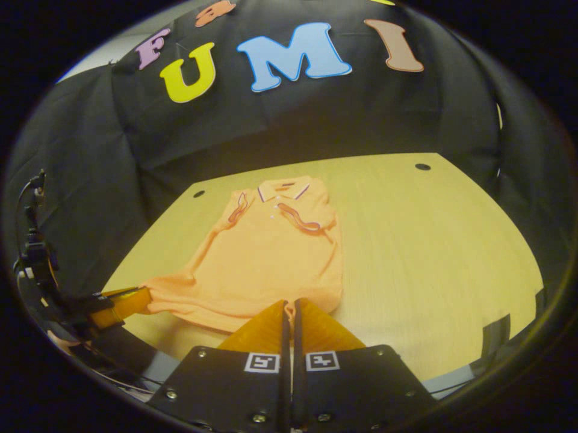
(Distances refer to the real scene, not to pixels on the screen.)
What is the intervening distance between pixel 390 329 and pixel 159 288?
0.324 m

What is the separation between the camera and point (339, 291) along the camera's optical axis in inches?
10.12

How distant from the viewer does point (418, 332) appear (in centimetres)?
16.3

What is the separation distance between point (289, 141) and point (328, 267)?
1.791 feet

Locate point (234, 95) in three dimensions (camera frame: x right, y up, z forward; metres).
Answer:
(-0.195, 0.496, 0.543)

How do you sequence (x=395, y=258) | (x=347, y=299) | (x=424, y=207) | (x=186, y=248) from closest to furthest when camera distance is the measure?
(x=347, y=299), (x=395, y=258), (x=424, y=207), (x=186, y=248)

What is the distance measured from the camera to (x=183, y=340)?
0.215 meters

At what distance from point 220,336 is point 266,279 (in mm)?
137

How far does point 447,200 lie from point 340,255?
0.322 metres

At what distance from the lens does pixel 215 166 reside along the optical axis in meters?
0.777

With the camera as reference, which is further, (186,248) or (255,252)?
(186,248)

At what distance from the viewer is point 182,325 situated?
0.792ft

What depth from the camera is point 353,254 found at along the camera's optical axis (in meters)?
0.316

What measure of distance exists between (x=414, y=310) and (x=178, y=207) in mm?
808

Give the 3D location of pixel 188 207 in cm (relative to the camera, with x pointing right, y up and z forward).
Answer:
(-37.5, 3.9, 64.9)

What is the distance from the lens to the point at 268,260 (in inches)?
13.87

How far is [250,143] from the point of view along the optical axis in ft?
2.246

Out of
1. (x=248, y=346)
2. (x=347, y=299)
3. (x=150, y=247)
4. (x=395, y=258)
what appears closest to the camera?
(x=248, y=346)

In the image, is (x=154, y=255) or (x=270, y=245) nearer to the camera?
(x=270, y=245)

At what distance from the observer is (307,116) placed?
0.579 metres

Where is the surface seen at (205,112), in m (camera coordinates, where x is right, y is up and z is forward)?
(-0.325, 0.466, 0.599)

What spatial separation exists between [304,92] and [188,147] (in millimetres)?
542

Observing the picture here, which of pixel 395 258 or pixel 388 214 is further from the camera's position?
pixel 388 214
